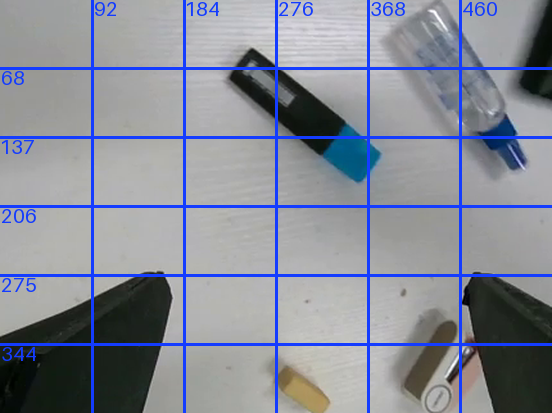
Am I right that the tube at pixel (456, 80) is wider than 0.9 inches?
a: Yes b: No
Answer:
a
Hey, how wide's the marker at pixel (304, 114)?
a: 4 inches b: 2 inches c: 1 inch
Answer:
c
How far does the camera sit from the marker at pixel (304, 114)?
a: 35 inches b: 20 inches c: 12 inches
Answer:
c
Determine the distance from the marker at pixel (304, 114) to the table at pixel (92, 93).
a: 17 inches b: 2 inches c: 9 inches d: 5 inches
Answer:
d
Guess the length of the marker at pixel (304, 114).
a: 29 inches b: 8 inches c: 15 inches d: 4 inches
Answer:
d
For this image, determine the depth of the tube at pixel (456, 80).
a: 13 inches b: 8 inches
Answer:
a
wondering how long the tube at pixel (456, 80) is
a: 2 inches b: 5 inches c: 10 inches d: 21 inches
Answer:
b
